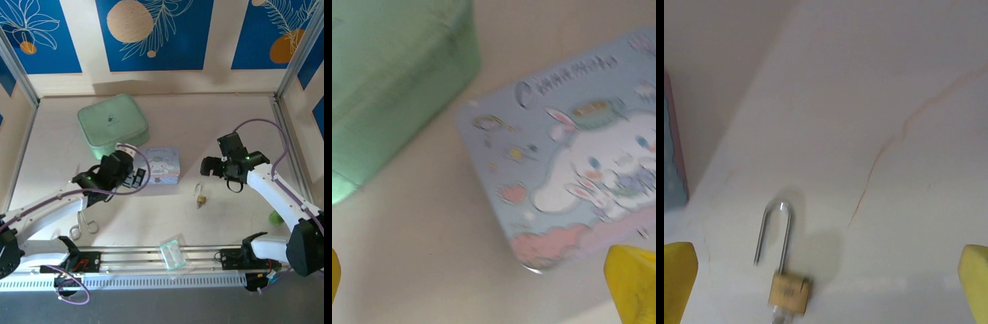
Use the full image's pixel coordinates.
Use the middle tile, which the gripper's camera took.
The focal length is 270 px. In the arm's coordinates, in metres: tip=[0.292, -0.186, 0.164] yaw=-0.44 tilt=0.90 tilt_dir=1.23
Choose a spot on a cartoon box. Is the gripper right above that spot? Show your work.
Cartoon box: pixel (574, 148)
Going straight down, the gripper lands at: (495, 271)
Gap right in the picture ≈ 0.060 m
Gap up in the picture ≈ 0.072 m
Picture right, in the arm's axes = (cos(yaw), sin(yaw)) = (cos(-0.44), sin(-0.44)) = (0.905, -0.426)
Picture up, in the arm's axes = (-sin(yaw), cos(yaw)) = (0.426, 0.905)
Move = gap right × picture right + gap up × picture up = 0.060 × (0.905, -0.426) + 0.072 × (0.426, 0.905) = (0.085, 0.040) m
Target = tip + move = (0.292, -0.186) + (0.085, 0.040) = (0.377, -0.146) m
Distance to move = √(0.085² + 0.040²) = 0.094 m
Lined up (within 0.02 m)? 0.094 ≥ 0.02, so no
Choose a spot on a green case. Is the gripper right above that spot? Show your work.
Green case: pixel (351, 101)
Going straight down, the gripper lands at: (495, 271)
Gap right in the picture ≈ -0.099 m
Gap up in the picture ≈ 0.119 m
Picture right, in the arm's axes = (cos(yaw), sin(yaw)) = (cos(-0.44), sin(-0.44)) = (0.905, -0.426)
Picture up, in the arm's axes = (-sin(yaw), cos(yaw)) = (0.426, 0.905)
Move = gap right × picture right + gap up × picture up = -0.099 × (0.905, -0.426) + 0.119 × (0.426, 0.905) = (-0.039, 0.150) m
Target = tip + move = (0.292, -0.186) + (-0.039, 0.150) = (0.253, -0.036) m
Distance to move = √((-0.039)² + 0.150²) = 0.155 m
Lined up (within 0.02 m)? 0.155 ≥ 0.02, so no
